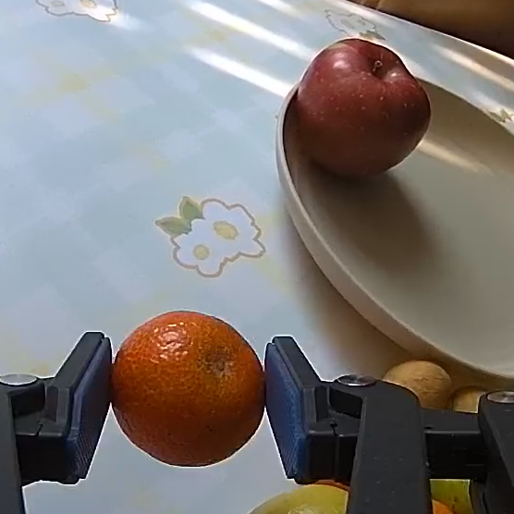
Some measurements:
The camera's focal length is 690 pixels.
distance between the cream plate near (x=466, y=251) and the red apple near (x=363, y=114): 9.7 cm
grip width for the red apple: 6.0 cm
